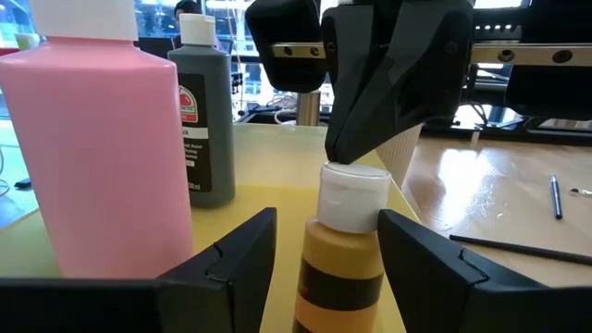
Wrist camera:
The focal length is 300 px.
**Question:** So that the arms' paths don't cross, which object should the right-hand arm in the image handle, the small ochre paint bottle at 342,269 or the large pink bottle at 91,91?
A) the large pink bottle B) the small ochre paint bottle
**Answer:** B

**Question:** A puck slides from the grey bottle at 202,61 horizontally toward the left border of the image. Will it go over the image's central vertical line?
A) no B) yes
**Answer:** A

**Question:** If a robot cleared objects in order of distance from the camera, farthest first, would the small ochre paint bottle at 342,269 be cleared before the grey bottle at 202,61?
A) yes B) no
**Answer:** B

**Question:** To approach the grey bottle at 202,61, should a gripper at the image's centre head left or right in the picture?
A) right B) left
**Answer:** B

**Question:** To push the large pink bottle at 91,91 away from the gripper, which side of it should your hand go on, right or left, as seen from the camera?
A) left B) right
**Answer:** B

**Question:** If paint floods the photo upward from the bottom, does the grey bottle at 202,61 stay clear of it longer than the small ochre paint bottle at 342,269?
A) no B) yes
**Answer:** B

